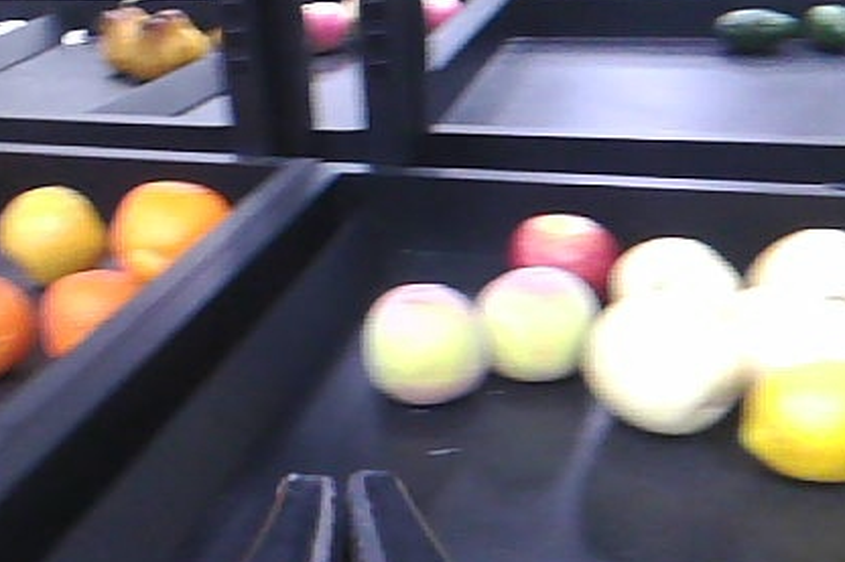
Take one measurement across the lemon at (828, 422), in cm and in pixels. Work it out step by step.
Physical size ≈ 6.5 cm
Edge pixels: (828, 362), (828, 481)
Size in the image = 481 − 362 = 119 px
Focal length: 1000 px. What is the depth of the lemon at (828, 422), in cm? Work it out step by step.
Distance from the camera = focal length × physical size ÷ size in the image = 1000 × 6.5 ÷ 119 = 54.6 cm
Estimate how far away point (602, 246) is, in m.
0.726
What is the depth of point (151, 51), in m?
1.488
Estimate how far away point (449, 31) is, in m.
1.353
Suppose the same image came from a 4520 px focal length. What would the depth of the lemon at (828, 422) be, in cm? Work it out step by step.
Distance from the camera = focal length × physical size ÷ size in the image = 4520 × 6.5 ÷ 119 = 246.9 cm
